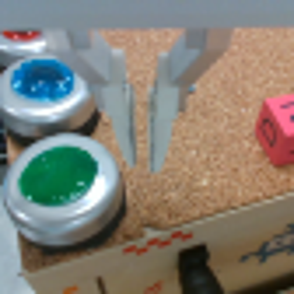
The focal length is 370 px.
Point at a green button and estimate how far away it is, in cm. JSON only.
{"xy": [61, 176], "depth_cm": 20.5}
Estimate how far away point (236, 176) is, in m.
0.25
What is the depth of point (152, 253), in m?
0.25
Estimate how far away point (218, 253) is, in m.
0.30
